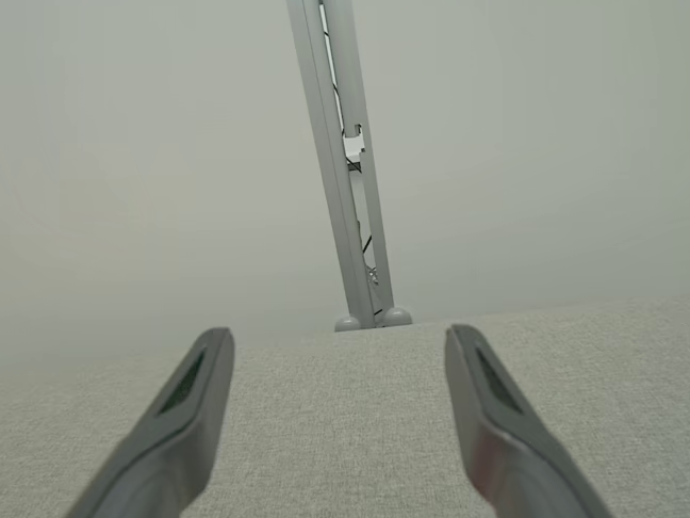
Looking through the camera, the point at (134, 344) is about 81 centimeters away.
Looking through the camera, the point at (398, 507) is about 25 centimeters away.
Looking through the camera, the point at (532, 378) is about 34 centimeters away.
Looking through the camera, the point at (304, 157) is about 69 centimeters away.
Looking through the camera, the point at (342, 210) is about 72 centimeters away.
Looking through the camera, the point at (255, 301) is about 77 centimeters away.
